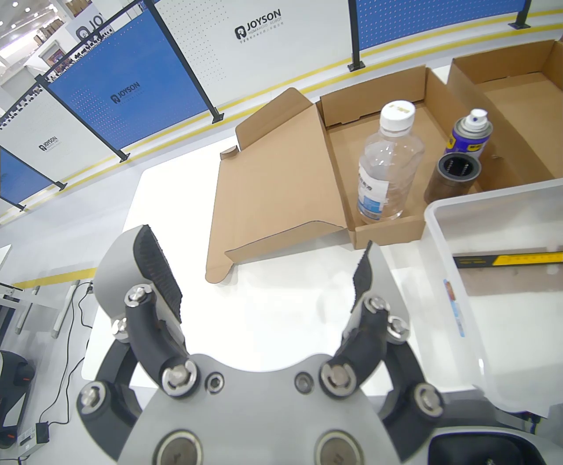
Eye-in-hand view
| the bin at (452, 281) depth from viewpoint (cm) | 19.5 |
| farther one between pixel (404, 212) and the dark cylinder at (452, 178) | pixel (404, 212) |
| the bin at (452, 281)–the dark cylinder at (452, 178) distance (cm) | 14.4 |
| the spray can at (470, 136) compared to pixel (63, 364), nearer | spray can at (470, 136) |
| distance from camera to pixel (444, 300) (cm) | 24.7 |
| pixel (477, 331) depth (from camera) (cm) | 17.1 |
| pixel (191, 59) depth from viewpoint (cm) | 188.6 |
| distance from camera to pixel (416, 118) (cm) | 40.0 |
